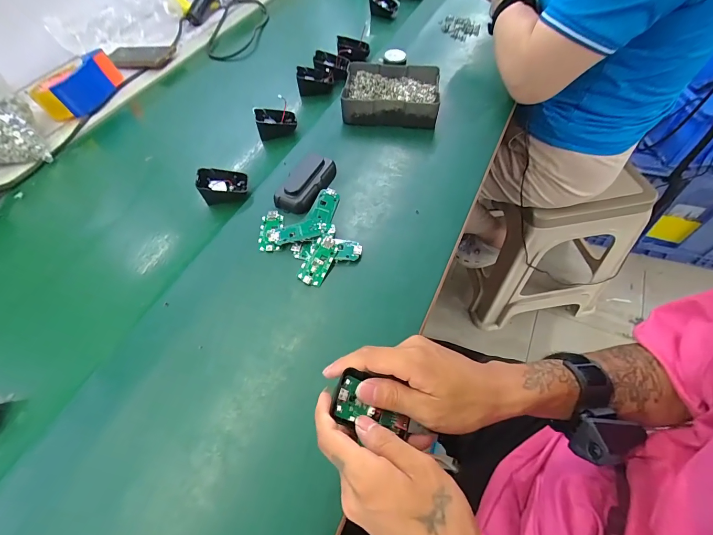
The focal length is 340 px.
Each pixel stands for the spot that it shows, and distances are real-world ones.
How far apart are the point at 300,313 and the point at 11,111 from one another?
634 millimetres

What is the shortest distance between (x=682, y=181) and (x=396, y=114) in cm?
98.3

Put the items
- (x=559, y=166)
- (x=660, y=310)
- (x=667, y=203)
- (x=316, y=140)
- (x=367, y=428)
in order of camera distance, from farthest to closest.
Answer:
(x=667, y=203)
(x=559, y=166)
(x=316, y=140)
(x=660, y=310)
(x=367, y=428)

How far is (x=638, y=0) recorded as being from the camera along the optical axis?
44.2 centimetres

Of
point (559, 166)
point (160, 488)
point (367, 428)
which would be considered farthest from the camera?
point (559, 166)

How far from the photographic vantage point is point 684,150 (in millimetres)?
922

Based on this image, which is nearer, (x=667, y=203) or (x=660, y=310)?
(x=660, y=310)

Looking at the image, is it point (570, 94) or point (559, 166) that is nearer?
point (570, 94)

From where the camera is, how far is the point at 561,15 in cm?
48.4

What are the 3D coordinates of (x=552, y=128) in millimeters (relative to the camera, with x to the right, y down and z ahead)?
(373, -264, 648)

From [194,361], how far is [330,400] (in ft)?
0.59

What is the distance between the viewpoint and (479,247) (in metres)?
1.02

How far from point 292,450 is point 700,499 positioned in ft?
1.07

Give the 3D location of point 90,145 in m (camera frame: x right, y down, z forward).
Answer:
(-0.530, -0.243, 0.679)

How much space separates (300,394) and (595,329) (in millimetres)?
1142

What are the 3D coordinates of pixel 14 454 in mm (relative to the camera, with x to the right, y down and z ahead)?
(-332, 182, 331)

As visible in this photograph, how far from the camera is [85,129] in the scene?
0.63 metres

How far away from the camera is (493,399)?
10.64 inches

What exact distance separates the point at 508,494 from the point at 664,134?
40.03 inches

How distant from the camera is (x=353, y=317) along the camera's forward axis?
15.41 inches

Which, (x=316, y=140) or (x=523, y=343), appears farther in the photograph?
(x=523, y=343)

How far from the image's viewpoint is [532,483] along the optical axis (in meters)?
0.40

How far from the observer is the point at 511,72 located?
525mm
